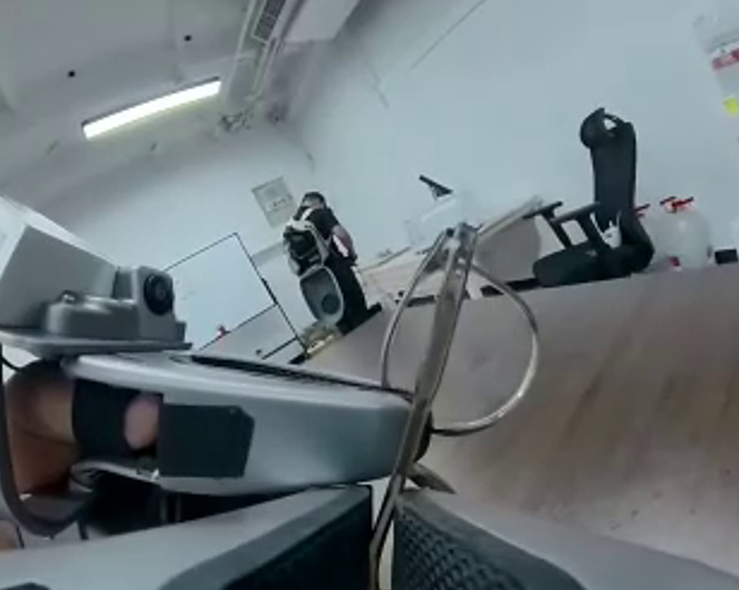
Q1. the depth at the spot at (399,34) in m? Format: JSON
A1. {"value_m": 2.57}

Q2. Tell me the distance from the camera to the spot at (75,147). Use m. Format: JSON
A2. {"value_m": 2.86}

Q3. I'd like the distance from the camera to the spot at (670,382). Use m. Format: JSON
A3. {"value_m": 0.30}

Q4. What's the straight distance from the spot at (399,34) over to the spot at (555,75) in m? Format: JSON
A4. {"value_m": 1.36}

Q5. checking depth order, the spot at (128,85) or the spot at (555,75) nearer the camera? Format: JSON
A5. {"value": "spot at (555,75)"}

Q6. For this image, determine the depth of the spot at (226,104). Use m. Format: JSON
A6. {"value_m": 3.60}

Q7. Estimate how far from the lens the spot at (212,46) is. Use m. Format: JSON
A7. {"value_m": 2.86}

